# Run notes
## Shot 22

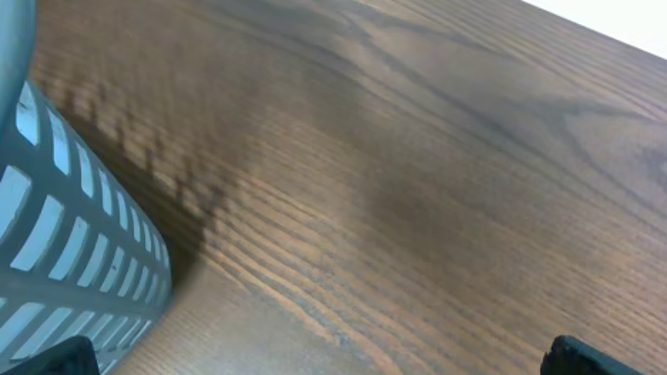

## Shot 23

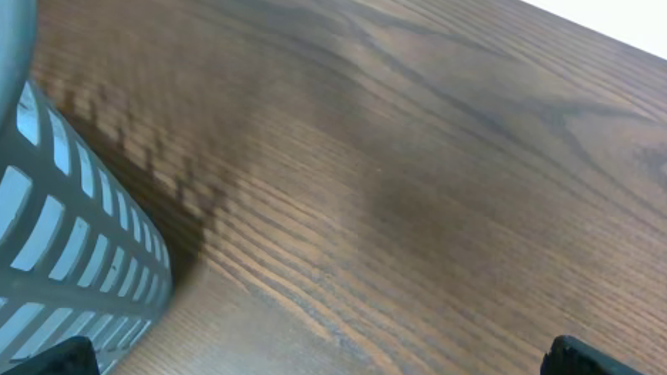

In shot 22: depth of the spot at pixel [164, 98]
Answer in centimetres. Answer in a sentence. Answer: Its depth is about 41 cm.
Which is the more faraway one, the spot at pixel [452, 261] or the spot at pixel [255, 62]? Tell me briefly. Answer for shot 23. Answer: the spot at pixel [255, 62]
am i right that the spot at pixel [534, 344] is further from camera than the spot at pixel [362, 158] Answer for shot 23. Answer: No
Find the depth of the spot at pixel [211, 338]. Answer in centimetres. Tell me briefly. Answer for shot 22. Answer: Roughly 33 cm.
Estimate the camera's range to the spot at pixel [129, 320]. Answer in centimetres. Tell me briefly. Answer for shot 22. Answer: About 25 cm from the camera.
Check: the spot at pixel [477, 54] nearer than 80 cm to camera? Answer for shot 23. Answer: Yes
